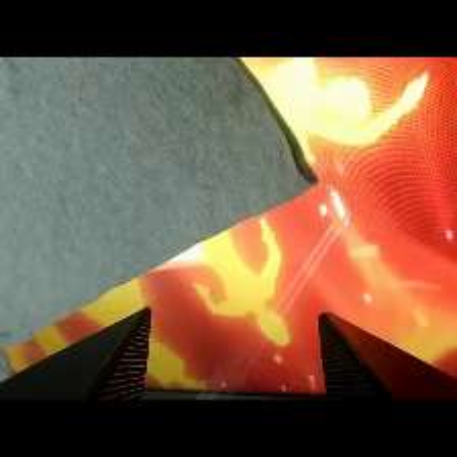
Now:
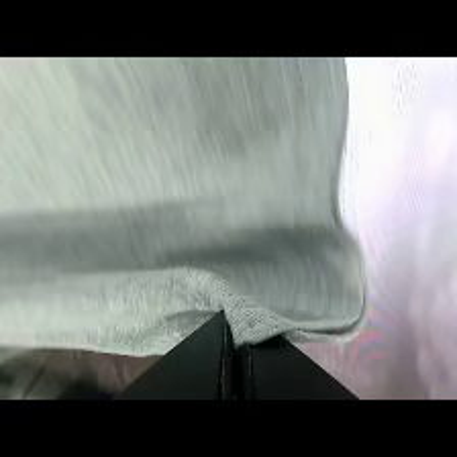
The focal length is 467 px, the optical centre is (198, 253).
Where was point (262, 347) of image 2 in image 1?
on the gripper
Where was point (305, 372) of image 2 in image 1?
on the gripper
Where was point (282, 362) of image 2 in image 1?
on the gripper
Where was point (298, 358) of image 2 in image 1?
on the gripper
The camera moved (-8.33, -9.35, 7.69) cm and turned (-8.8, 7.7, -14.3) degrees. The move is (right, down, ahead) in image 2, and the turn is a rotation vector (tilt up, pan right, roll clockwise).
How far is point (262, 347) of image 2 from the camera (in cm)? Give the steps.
In image 1: it moves with the camera, so can't triangulate
Estimated depth ~ 12.8 cm
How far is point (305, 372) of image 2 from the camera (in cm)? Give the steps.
In image 1: it moves with the camera, so can't triangulate
Estimated depth ~ 11.1 cm
